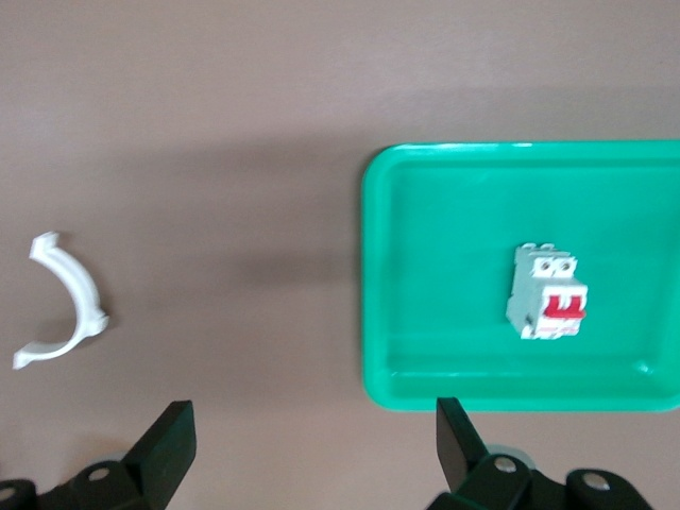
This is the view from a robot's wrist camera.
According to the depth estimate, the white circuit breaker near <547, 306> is 33.3 cm from the camera.
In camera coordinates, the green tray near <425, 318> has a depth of 41.3 cm.
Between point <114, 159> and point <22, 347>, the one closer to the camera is point <114, 159>.
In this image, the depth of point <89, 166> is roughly 37.4 cm.
